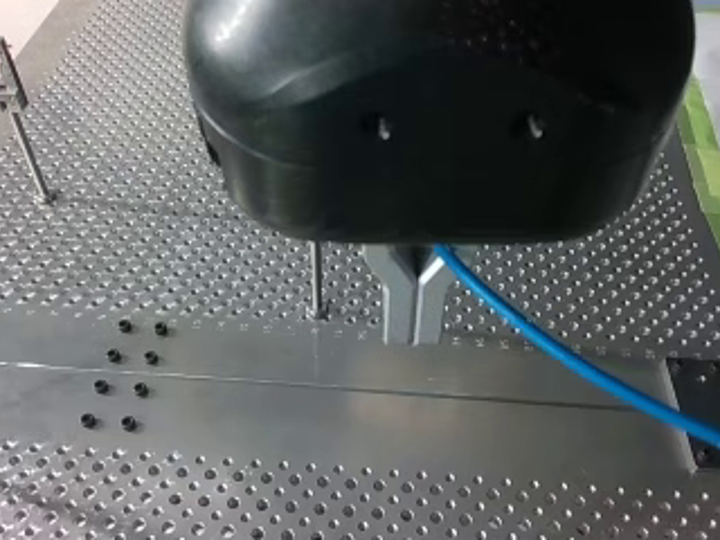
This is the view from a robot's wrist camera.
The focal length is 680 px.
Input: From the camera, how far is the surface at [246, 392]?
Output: About 53.3 centimetres from the camera.
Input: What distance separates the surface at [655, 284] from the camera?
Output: 62.3 centimetres from the camera.
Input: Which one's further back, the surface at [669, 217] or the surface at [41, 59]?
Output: the surface at [41, 59]
